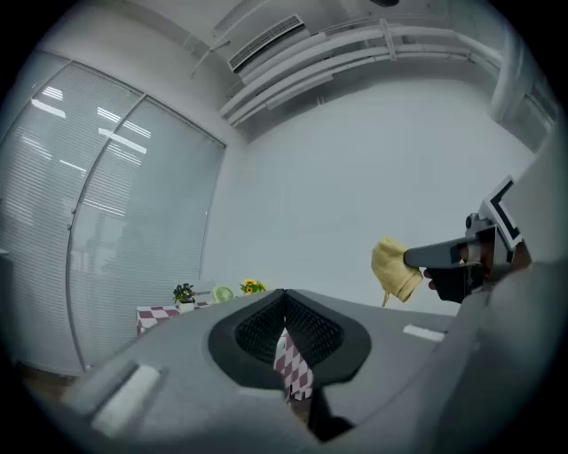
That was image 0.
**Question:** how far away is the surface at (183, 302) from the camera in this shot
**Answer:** about 50.2 cm

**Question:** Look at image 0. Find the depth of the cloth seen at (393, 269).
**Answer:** about 15.6 cm

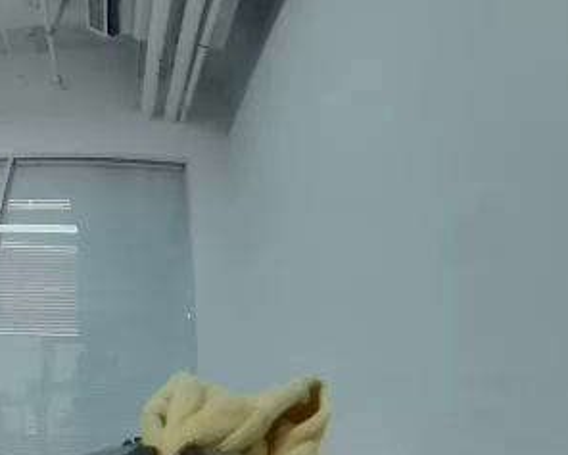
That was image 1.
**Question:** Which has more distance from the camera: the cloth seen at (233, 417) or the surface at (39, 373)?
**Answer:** the surface at (39, 373)

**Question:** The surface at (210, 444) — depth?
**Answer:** about 9.2 cm

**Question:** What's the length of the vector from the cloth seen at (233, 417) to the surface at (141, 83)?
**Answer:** about 239.8 cm

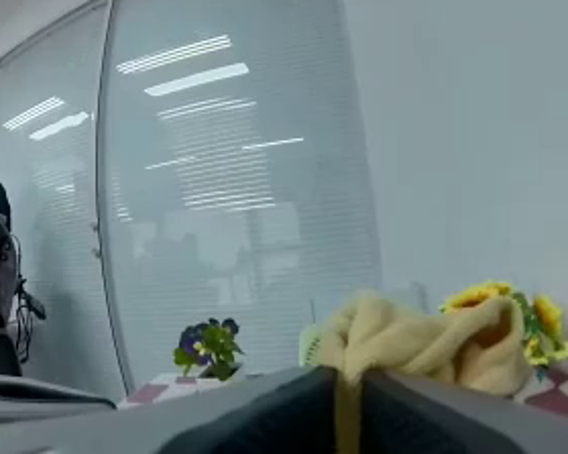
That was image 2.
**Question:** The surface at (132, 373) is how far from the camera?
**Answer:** about 120.0 cm

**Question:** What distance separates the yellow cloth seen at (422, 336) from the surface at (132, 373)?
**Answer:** about 140.9 cm

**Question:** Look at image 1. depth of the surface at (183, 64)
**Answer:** about 160.7 cm

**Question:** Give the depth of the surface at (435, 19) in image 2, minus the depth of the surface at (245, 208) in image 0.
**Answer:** -65.7 cm

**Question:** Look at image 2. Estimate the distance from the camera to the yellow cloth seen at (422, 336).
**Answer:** about 10.8 cm

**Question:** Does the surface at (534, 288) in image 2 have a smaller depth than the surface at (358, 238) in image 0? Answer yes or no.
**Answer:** yes

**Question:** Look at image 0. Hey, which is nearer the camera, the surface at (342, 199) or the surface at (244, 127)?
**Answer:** the surface at (342, 199)

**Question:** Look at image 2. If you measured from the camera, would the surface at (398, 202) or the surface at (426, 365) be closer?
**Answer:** the surface at (426, 365)

